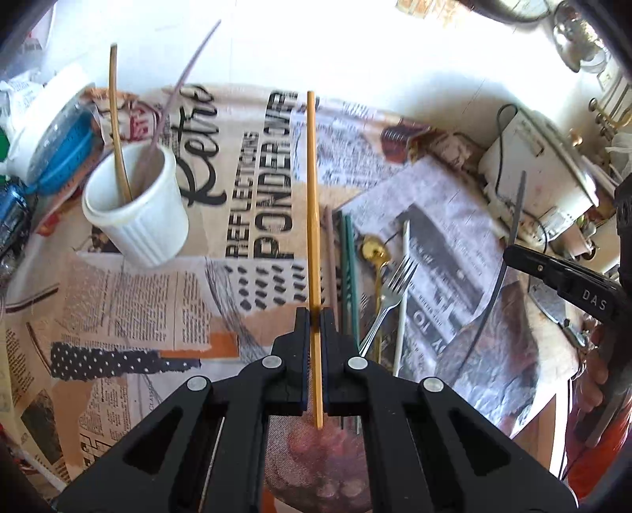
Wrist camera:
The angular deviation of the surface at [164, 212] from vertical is 5 degrees.
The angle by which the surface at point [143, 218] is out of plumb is 5 degrees.
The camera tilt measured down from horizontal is 60 degrees.
